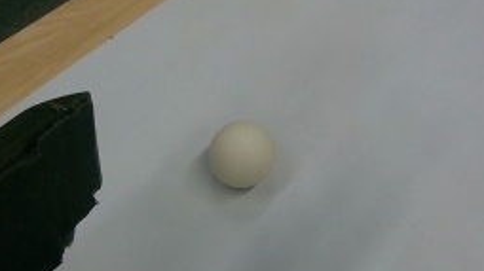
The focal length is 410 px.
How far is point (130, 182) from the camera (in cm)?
26.7
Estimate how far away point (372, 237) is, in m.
0.240
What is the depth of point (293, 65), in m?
0.320
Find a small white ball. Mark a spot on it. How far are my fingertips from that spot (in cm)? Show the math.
Where the fingertips would meet: pixel (297, 122), depth ≈ 11.4 cm
Small white ball: pixel (240, 154), depth ≈ 23.7 cm
Ahead = object depth - fingertip depth = 23.7 - 11.4 = 12.3 cm
Right of the fingertips ≈ -2.2 cm
Down from the fingertips ≈ 2.6 cm
Total distance = sqrt(ahead^2 + right^2 + down^2) = sqrt(12.3^2 + (-2.2)^2 + 2.6^2) = 12.8 cm
